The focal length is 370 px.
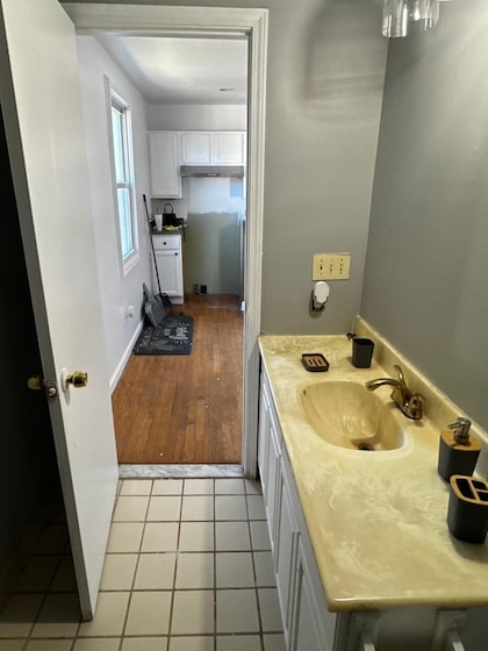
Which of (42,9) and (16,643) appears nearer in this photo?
(42,9)

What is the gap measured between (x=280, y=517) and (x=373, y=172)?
4.47 ft

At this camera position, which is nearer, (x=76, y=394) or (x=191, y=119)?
(x=76, y=394)

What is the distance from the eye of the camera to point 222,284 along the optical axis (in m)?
5.20

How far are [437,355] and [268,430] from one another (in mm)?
693

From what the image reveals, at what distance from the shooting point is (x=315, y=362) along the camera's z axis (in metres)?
1.49

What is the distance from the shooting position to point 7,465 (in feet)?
4.61

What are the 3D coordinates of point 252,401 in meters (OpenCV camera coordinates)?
(0.03, 0.36, 1.85)

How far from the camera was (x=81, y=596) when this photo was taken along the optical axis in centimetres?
132

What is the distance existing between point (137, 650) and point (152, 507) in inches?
22.3

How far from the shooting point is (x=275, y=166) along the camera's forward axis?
1471mm

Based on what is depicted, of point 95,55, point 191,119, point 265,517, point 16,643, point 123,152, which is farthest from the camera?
point 191,119

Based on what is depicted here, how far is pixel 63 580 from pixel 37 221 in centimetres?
139

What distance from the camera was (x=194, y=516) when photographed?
1768 millimetres

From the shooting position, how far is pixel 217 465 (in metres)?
2.08

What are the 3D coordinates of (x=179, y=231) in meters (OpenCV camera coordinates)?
(-0.82, -1.20, 4.49)

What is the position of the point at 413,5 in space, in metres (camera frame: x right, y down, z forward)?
(0.47, -0.89, 0.98)

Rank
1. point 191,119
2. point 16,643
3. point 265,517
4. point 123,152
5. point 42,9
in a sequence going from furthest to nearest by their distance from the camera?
1. point 191,119
2. point 123,152
3. point 265,517
4. point 16,643
5. point 42,9

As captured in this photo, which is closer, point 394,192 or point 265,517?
point 394,192

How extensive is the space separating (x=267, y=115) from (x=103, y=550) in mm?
1873

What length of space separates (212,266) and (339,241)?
3.64m

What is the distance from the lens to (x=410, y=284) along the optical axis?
1290 millimetres

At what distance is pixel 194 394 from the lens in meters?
2.78
